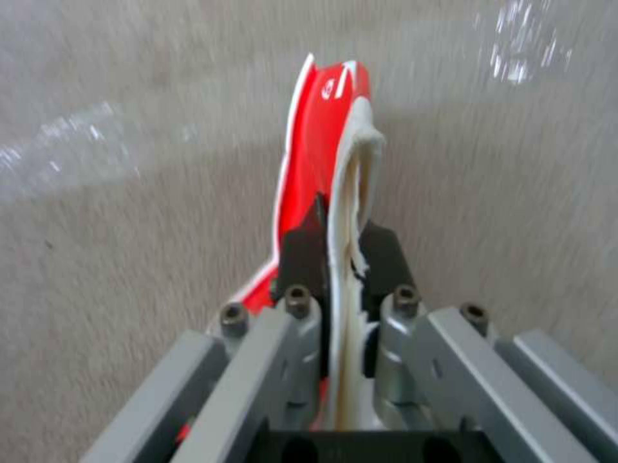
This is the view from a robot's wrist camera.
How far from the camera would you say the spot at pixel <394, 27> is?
Roughly 17.9 cm.
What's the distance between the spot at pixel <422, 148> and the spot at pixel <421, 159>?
Roughly 0.5 cm.
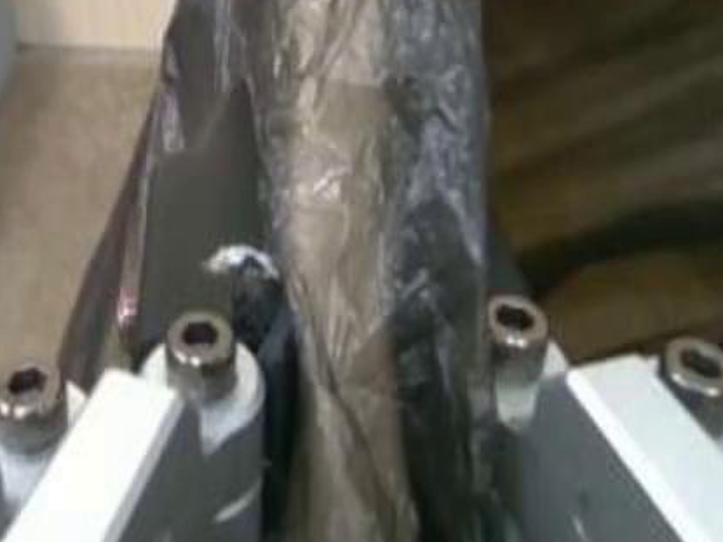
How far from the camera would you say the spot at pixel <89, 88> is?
Roughly 85.0 cm.
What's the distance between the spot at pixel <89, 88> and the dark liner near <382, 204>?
Roughly 79.8 cm.
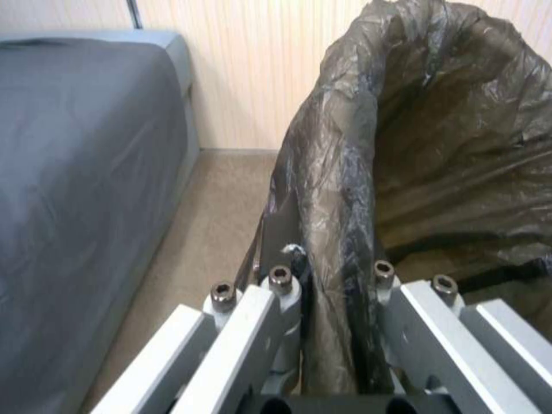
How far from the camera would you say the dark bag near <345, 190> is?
Roughly 11.2 cm.
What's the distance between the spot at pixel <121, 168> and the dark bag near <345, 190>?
Roughly 45.5 cm.
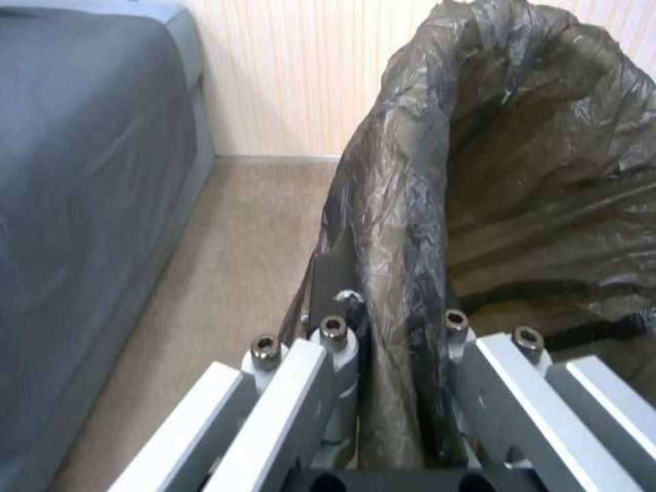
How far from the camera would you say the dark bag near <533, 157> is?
Roughly 19.7 cm.
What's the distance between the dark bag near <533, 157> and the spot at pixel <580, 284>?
Roughly 6.7 cm.
